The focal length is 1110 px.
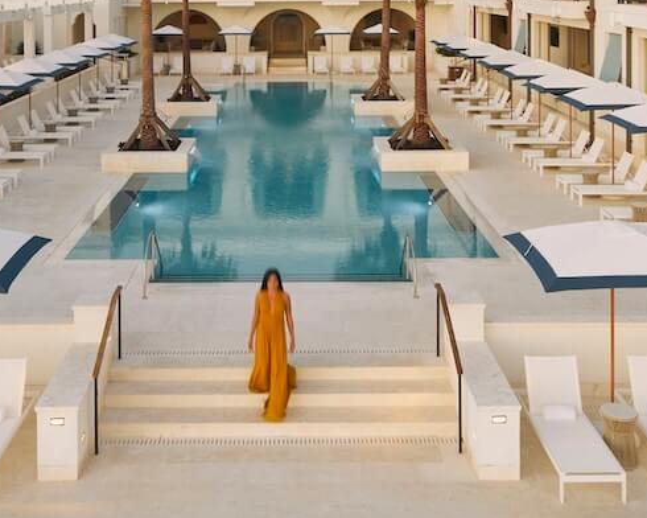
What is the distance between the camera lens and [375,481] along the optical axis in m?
9.52

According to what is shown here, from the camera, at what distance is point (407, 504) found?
29.8 feet

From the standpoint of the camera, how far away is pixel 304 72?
152 feet

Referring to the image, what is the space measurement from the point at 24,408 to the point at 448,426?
13.1 feet

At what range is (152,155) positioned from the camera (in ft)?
77.4

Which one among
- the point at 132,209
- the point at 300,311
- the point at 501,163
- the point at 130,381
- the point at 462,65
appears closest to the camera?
the point at 130,381

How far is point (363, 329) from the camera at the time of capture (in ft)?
40.6

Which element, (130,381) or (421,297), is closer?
(130,381)

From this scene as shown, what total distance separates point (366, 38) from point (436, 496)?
41599 millimetres

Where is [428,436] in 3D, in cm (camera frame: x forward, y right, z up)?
(1044, 95, -160)

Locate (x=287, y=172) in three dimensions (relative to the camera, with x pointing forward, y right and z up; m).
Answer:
(23.86, -0.78, 1.87)

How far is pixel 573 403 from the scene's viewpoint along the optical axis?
34.3ft

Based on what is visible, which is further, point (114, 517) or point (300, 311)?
point (300, 311)

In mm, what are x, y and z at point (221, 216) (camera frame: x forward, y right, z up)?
(19532, -1804, 766)

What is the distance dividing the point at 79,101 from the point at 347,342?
926 inches

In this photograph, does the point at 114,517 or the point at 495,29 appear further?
the point at 495,29

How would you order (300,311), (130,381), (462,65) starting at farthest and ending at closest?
(462,65)
(300,311)
(130,381)

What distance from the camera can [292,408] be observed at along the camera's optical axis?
1063cm

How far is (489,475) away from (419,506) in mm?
829

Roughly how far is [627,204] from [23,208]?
414 inches

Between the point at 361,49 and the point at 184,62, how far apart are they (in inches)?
638

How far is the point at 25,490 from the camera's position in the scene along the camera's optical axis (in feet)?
30.4

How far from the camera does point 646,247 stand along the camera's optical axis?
1042 cm
